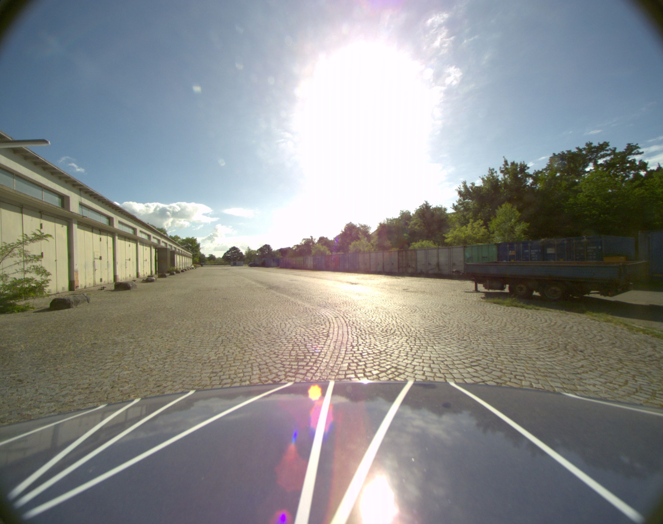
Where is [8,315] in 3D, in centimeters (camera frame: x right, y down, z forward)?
(-924, 144, 662)

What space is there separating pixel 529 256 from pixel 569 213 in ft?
72.8

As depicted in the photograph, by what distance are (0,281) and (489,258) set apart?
23970 millimetres

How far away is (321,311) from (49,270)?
12.5 meters

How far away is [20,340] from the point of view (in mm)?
4816

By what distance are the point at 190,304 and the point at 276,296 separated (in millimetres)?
3917

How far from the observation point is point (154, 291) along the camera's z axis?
1324 cm

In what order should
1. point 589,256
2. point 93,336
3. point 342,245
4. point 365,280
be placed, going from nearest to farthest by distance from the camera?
point 93,336
point 589,256
point 365,280
point 342,245

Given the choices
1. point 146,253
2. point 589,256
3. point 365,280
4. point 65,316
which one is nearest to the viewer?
point 65,316

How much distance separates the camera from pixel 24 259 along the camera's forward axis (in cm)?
776

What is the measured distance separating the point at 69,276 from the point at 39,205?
14.3ft

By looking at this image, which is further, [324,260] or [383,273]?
[324,260]

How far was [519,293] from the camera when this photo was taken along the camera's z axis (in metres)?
9.05

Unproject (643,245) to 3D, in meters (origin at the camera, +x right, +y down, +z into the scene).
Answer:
(15.10, -0.91, 11.32)

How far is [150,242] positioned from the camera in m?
26.0

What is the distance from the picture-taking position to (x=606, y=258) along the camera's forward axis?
12.0 m

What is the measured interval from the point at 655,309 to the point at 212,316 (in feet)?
44.7

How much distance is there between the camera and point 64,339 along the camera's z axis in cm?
487

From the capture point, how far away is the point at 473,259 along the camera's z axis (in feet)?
58.9

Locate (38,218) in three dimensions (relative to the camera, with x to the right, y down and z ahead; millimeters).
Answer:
(-12346, -1920, 9776)

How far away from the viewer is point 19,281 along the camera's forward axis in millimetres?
8690

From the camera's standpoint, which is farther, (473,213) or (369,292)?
(473,213)

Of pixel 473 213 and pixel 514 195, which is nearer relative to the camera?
pixel 514 195
